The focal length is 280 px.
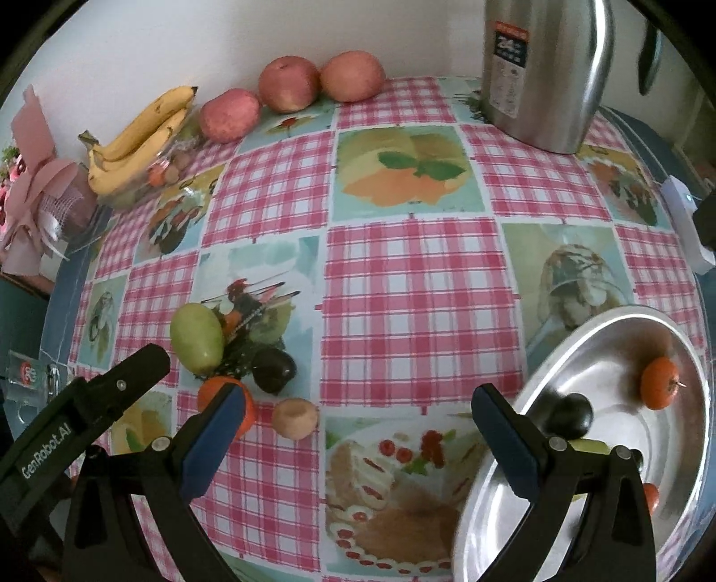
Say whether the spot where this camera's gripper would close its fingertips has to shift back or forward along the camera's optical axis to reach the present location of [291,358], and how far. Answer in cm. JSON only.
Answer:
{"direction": "forward", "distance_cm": 2.6}

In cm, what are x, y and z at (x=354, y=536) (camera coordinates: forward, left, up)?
(12.2, 0.1, -13.7)

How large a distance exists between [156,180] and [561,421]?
46.7 cm

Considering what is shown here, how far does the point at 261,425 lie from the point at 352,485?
0.223 ft

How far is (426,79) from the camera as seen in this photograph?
248mm

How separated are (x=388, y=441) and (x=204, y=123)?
1.202ft

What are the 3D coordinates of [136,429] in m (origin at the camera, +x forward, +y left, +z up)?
(0.172, 0.202, -0.111)

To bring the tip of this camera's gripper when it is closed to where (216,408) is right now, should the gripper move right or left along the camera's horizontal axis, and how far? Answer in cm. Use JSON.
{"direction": "left", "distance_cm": 5.0}

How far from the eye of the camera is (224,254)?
0.205 metres

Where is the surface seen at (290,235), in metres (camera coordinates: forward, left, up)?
(0.197, 0.050, 0.054)

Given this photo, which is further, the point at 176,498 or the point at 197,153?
the point at 197,153

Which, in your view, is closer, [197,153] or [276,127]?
[276,127]

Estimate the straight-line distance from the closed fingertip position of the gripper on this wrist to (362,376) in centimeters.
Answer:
2.6

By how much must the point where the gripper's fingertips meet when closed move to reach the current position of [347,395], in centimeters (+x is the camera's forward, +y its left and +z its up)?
(2.3, 0.7, -1.4)

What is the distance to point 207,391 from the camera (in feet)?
0.452

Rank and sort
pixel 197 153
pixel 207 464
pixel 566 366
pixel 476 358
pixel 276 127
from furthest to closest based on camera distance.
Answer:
1. pixel 197 153
2. pixel 276 127
3. pixel 476 358
4. pixel 566 366
5. pixel 207 464

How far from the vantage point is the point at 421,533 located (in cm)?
11.7

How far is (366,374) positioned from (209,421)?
0.096 m

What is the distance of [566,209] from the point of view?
0.525 ft

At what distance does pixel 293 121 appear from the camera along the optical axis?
258 mm

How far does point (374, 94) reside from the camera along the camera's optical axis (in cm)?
24.2

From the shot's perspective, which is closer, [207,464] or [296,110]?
[207,464]

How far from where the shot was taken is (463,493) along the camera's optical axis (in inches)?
4.76

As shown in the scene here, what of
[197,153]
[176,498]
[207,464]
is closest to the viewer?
[176,498]

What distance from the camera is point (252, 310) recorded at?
0.183 m

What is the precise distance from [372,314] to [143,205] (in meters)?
0.354

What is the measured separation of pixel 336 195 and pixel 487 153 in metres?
0.136
